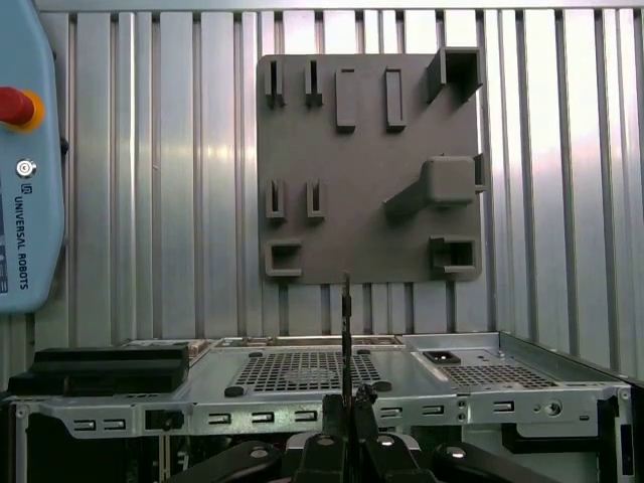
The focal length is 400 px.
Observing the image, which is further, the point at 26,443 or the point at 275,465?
the point at 26,443

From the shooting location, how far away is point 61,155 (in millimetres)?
364

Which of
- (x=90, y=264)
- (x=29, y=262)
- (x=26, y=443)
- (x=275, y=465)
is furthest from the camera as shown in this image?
(x=90, y=264)

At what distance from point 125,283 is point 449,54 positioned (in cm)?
35.7

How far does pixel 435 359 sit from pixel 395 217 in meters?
0.13

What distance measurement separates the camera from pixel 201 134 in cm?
37.7

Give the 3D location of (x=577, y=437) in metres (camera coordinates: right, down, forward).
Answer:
(0.137, 0.101, 0.210)

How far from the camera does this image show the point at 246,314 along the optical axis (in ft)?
1.22

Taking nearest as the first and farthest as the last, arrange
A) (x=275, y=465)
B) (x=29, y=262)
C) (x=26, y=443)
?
1. (x=275, y=465)
2. (x=26, y=443)
3. (x=29, y=262)

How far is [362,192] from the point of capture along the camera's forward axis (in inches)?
14.70

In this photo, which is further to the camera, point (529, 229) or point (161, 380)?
point (529, 229)

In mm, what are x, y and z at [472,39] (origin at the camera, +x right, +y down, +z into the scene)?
(149, -203, 387)

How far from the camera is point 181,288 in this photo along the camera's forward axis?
1.219 ft

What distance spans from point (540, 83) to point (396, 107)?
0.493ft

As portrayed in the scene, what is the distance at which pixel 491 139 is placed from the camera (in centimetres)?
38.3

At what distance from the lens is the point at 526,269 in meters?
0.38

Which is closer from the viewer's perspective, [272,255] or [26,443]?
[26,443]

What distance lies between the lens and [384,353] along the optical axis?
0.30 meters

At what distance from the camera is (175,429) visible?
202 mm

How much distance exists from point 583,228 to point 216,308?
14.07 inches

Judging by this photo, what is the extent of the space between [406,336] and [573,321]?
0.533 ft

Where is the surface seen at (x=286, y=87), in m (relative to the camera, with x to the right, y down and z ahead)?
(-0.032, -0.150, 0.374)

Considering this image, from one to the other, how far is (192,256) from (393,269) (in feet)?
0.62
